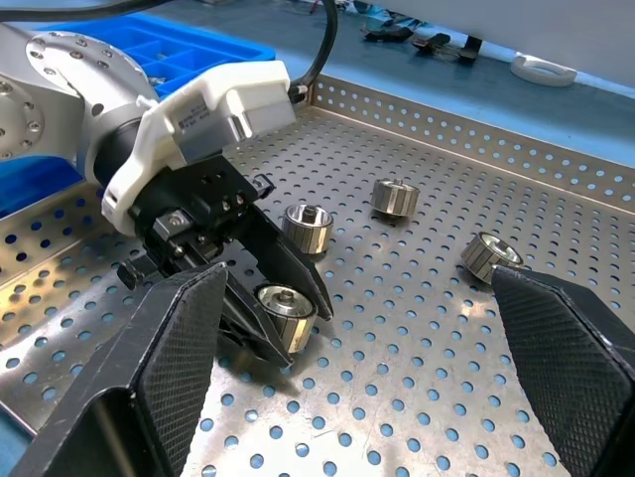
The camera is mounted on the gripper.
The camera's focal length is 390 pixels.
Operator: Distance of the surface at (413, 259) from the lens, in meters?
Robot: Approx. 0.278m
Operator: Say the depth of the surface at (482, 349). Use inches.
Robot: Approx. 9.0in
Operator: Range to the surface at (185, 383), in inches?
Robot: Approx. 2.9in
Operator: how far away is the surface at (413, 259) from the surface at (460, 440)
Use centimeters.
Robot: Approx. 12.4cm
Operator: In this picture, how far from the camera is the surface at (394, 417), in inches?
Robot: Approx. 7.5in
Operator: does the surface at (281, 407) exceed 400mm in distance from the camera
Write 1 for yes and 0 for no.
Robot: 0
